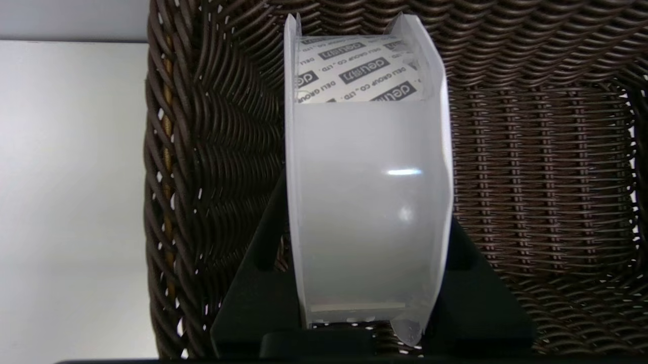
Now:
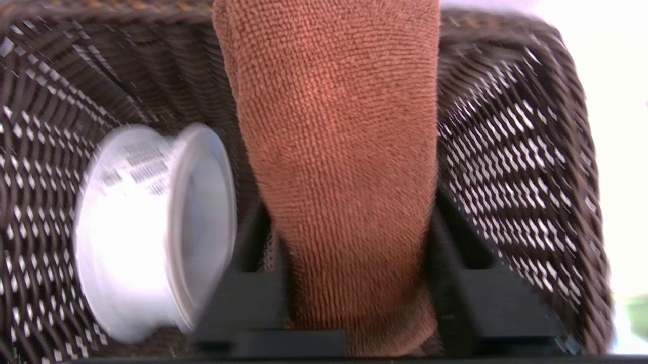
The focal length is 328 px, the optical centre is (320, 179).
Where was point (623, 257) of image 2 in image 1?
out of view
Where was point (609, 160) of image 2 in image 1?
out of view
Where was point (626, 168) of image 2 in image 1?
out of view
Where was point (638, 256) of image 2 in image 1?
out of view
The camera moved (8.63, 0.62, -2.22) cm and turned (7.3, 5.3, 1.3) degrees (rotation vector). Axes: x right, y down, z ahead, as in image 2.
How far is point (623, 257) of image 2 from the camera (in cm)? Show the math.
Same point in image 1: out of view, so can't triangulate
Depth by eye ≈ 26.9 cm
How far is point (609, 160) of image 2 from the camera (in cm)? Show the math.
Same point in image 1: out of view, so can't triangulate
Depth by eye ≈ 28.5 cm
